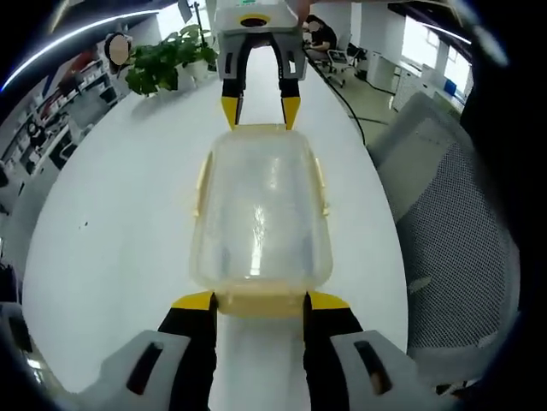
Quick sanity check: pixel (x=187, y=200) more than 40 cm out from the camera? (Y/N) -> N
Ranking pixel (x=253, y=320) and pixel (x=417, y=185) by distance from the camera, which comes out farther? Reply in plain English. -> Of pixel (x=253, y=320) and pixel (x=417, y=185), the one farther from the camera is pixel (x=417, y=185).
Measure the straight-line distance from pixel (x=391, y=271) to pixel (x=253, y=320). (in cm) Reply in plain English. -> The distance from pixel (x=391, y=271) to pixel (x=253, y=320) is 18.6 cm.
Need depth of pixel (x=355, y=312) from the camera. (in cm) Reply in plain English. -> From the viewpoint of this photo, pixel (x=355, y=312) is 16.9 cm away.
